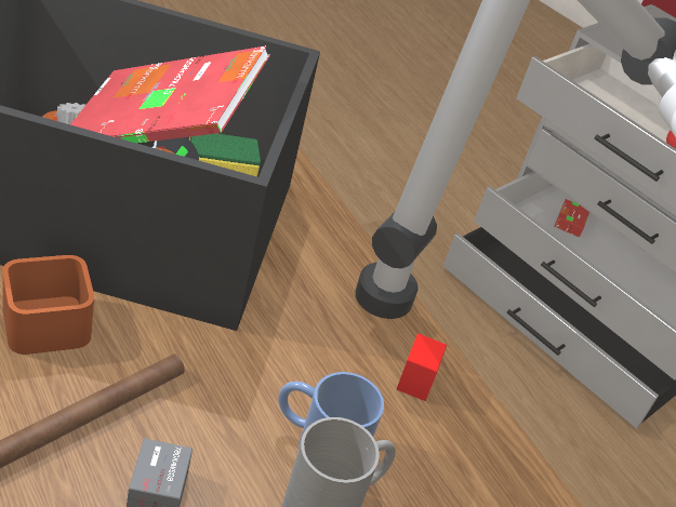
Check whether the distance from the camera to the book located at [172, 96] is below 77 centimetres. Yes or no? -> no
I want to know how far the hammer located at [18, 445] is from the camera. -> Maybe 98.7 centimetres.
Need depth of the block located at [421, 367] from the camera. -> It's 114.1 centimetres away.
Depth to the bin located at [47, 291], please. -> The bin located at [47, 291] sits about 115.7 centimetres away.
